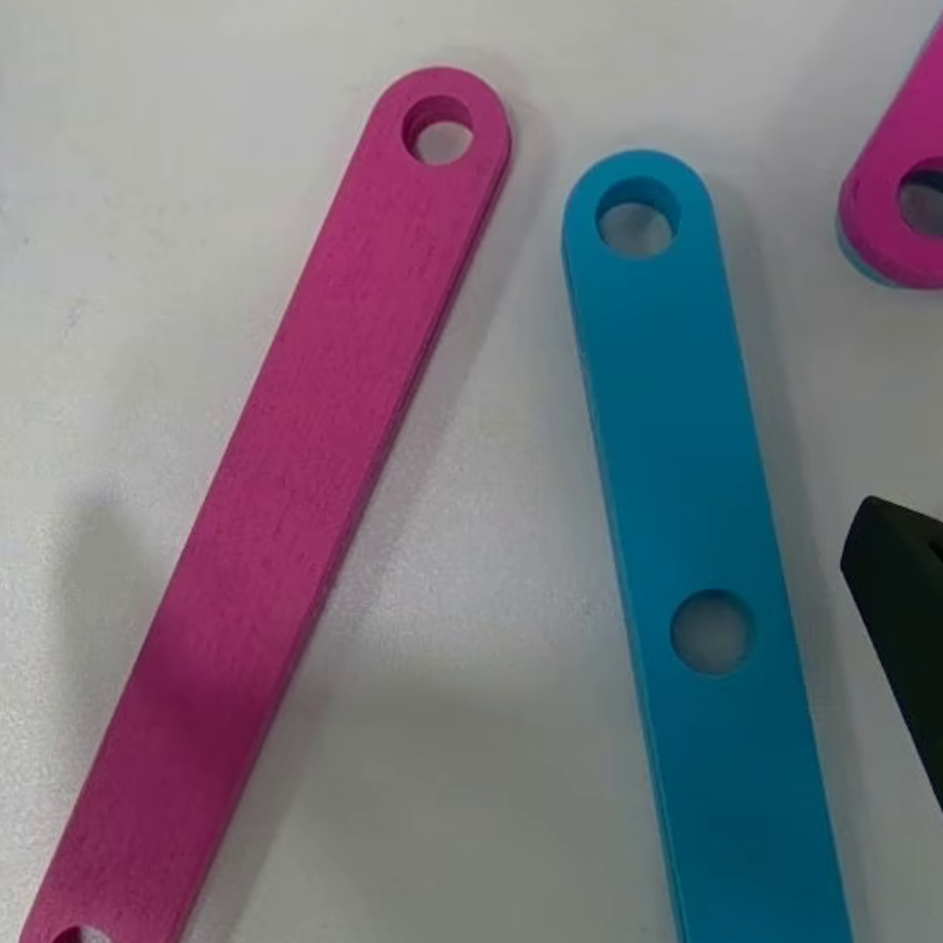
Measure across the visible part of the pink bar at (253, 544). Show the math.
Physical size ≈ 1.8 cm
Edge pixels: (197, 520), (331, 578)
Size in the image = √((331 - 197)² + (578 - 520)²) = 146 px
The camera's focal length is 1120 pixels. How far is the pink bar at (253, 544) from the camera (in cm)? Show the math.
Distance from the camera = focal length × physical size / size in the image = 1120 × 1.8 / 146 = 13.8 cm
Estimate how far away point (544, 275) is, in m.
0.141
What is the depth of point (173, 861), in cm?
13.5
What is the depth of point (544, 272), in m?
0.141
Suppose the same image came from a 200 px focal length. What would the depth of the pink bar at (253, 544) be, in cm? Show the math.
Distance from the camera = focal length × physical size / size in the image = 200 × 1.8 / 146 = 2.5 cm
